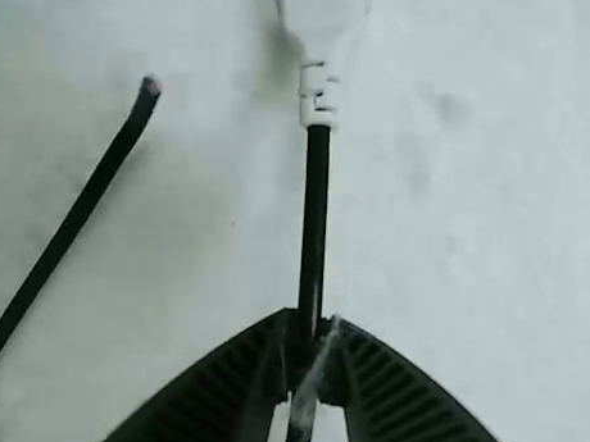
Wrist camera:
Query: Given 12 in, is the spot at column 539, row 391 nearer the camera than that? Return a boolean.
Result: true
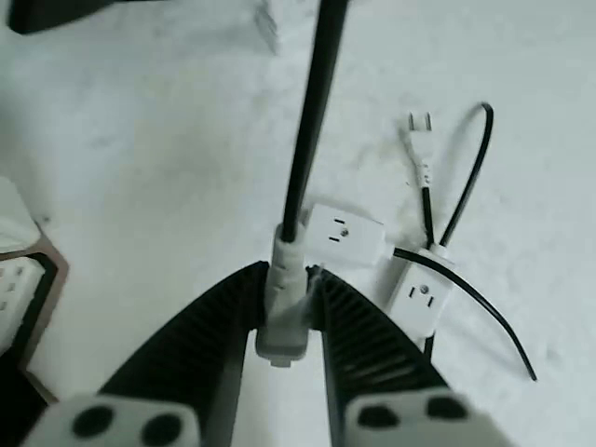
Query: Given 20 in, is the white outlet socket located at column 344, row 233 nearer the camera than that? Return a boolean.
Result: true
